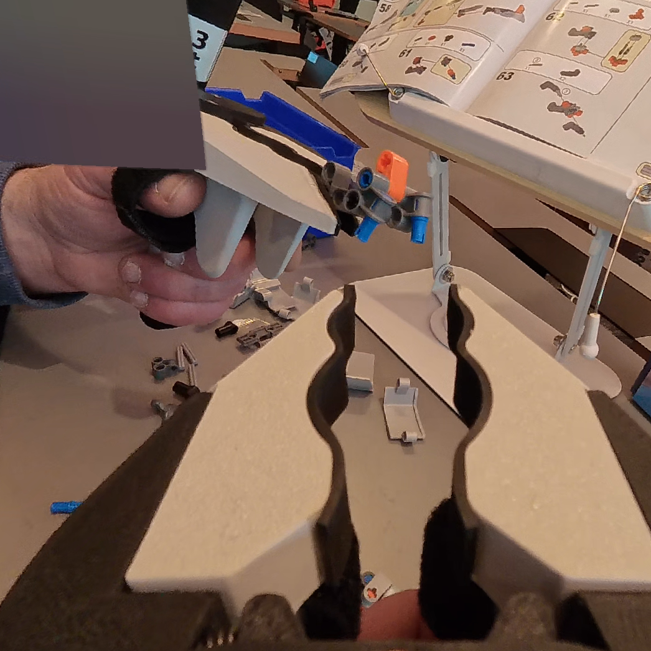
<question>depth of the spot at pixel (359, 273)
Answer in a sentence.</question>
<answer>The range from the camera to the spot at pixel (359, 273) is 506 millimeters.</answer>
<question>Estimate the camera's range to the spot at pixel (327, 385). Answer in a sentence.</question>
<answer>Judging by eye, the spot at pixel (327, 385) is 99 millimeters from the camera.</answer>
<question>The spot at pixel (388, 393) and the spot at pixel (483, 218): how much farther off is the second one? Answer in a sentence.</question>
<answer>Depth-wise, the spot at pixel (483, 218) exceeds the spot at pixel (388, 393) by 335 millimeters.</answer>
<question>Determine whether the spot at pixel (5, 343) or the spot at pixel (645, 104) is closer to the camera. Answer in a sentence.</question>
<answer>Comparing the spot at pixel (5, 343) with the spot at pixel (645, 104), the nearer to the camera is the spot at pixel (645, 104).</answer>
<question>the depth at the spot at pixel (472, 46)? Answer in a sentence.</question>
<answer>The spot at pixel (472, 46) is at a depth of 336 millimeters.</answer>
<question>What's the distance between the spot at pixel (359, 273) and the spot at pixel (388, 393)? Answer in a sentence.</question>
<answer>Taking depth into account, the spot at pixel (359, 273) and the spot at pixel (388, 393) are 190 millimeters apart.</answer>
